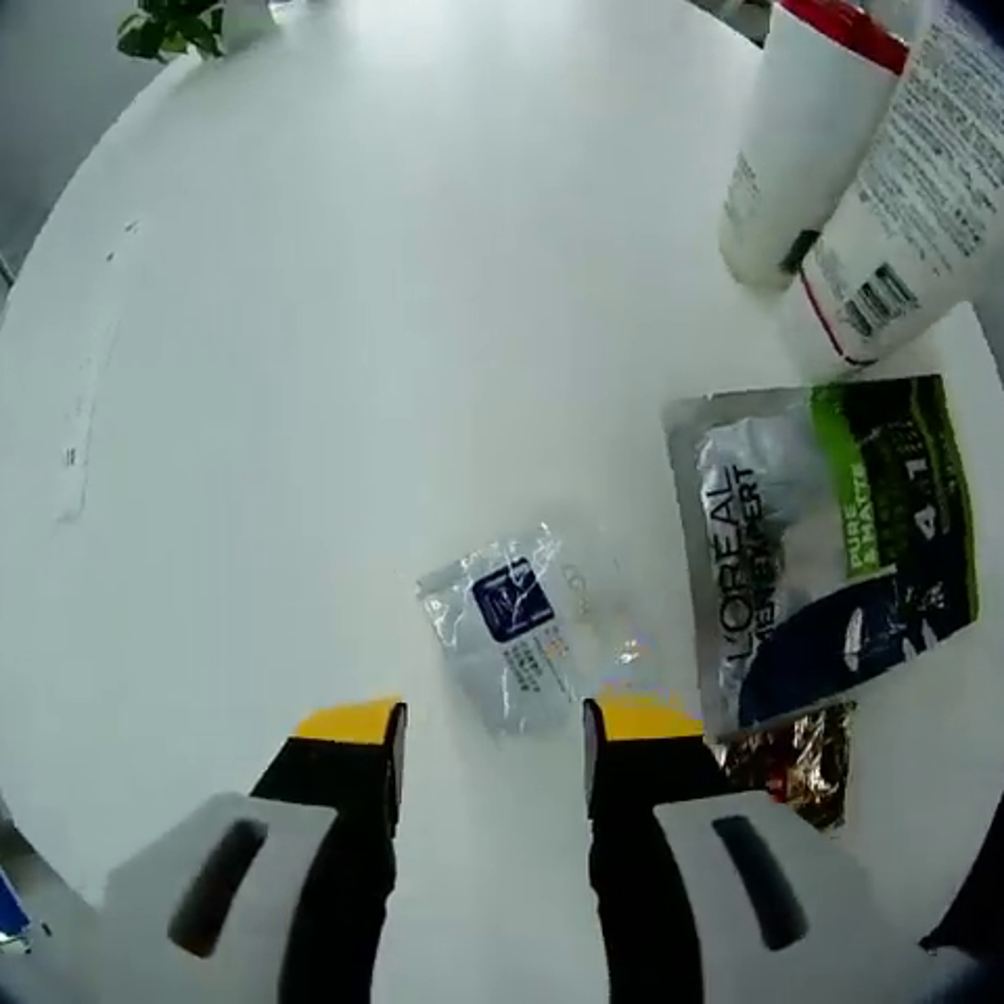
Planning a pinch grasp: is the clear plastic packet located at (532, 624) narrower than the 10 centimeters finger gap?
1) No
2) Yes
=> 2
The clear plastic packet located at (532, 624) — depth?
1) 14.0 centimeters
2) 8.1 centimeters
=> 1
